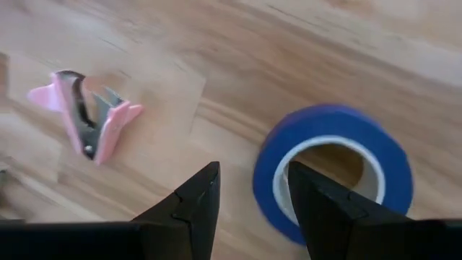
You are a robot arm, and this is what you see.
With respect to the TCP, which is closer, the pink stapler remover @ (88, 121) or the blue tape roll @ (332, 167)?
the blue tape roll
